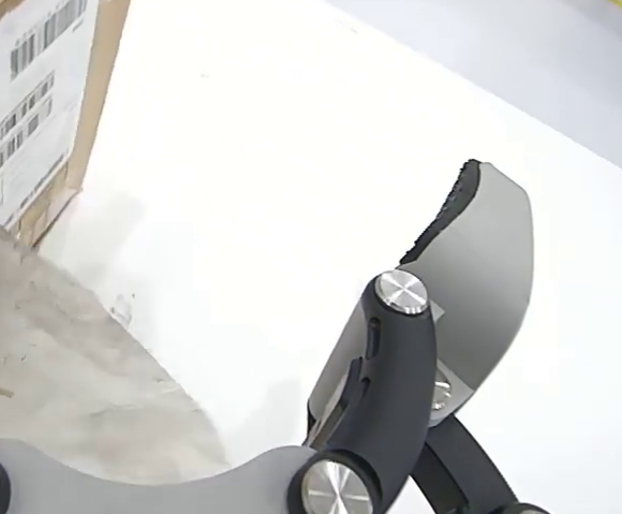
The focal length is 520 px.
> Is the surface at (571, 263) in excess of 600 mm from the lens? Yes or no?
no
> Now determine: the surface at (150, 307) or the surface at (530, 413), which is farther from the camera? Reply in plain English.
The surface at (530, 413), by depth.
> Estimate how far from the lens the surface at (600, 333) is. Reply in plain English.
It's 384 mm away.
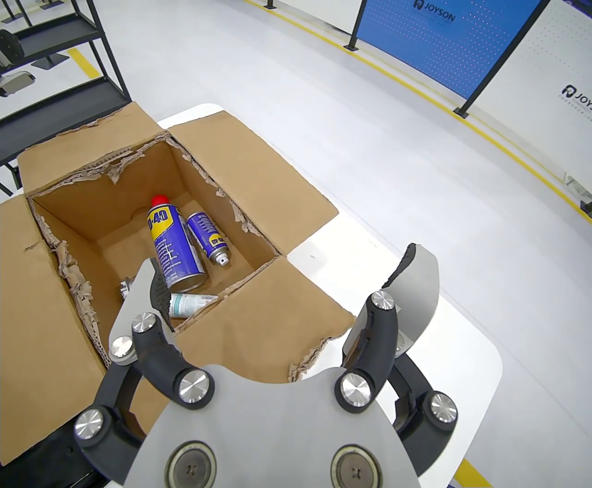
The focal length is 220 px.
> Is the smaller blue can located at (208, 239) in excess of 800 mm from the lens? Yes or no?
no
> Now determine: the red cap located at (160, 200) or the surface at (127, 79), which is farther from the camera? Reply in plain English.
The surface at (127, 79), by depth.
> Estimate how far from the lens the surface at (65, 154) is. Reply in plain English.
It's 351 mm away.
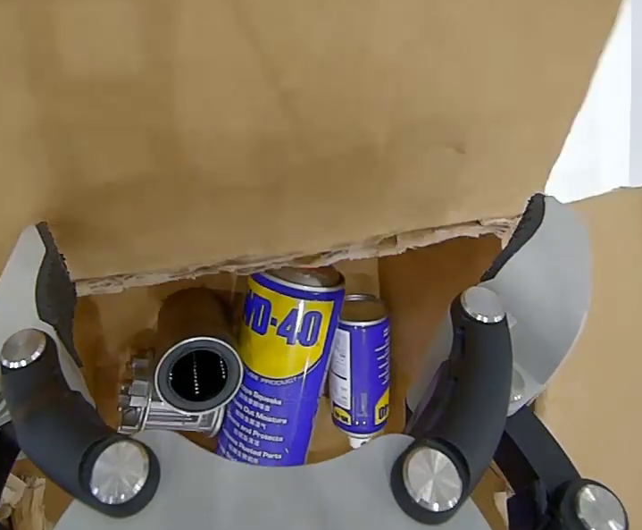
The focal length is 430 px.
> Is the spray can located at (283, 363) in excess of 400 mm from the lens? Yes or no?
no
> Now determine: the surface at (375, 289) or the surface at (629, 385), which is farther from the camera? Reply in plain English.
The surface at (375, 289), by depth.
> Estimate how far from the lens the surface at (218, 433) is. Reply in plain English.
It's 308 mm away.
